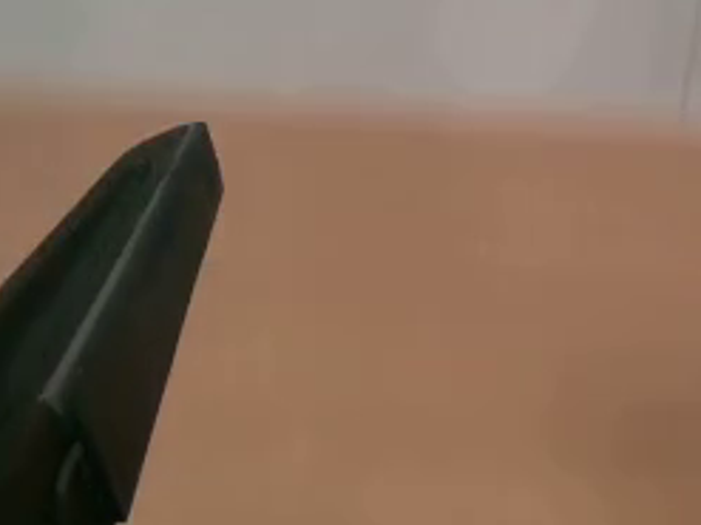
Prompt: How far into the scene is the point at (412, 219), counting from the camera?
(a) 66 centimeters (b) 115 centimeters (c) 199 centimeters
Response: a

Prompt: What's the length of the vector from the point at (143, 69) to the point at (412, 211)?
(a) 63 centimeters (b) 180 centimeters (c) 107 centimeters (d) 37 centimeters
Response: d

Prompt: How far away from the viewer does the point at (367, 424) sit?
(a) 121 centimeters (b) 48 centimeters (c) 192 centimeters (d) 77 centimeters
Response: b

